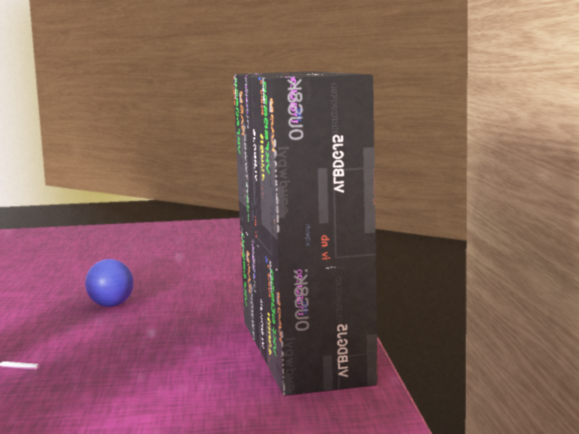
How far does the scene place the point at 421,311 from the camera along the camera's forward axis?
2.695m

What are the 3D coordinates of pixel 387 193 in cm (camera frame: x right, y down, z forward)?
(44.6, -10.5, 389.7)

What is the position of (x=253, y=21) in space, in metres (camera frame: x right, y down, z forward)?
(-0.177, -0.973, 4.263)

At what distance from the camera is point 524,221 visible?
91.1 cm

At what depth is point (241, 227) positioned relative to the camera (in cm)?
64.4

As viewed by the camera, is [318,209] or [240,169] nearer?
[318,209]

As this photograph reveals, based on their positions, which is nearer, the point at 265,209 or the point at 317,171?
the point at 317,171

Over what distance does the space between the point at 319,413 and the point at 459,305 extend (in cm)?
232.2

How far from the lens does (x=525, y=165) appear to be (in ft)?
2.952

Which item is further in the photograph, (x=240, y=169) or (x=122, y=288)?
(x=122, y=288)

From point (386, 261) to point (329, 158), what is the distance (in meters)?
2.876

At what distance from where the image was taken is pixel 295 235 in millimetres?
502

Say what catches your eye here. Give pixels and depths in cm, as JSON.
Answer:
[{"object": "box", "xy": [308, 226], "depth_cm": 50.3}]

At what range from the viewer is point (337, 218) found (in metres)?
0.506

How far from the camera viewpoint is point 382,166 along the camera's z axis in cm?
389.2

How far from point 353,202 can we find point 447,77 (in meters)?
3.207

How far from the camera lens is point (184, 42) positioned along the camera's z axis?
15.157 feet

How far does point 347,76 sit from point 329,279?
0.394 feet
